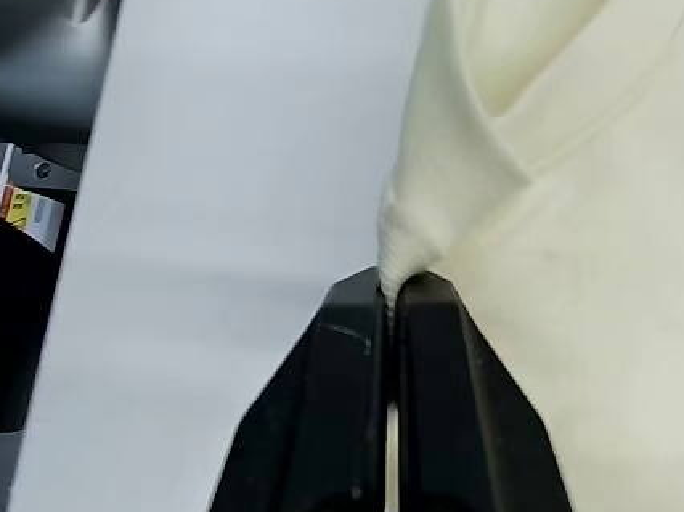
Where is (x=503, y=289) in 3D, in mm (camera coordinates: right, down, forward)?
(33, 7, 97)

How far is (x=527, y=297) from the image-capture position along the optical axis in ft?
0.318

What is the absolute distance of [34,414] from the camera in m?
0.154

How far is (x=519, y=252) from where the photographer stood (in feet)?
0.321

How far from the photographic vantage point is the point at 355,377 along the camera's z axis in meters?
0.064

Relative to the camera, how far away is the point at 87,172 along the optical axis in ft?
0.533

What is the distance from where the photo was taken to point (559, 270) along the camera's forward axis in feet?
0.321

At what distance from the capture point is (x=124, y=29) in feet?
0.549

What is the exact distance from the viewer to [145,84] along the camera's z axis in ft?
0.530

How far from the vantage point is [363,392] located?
2.45 inches
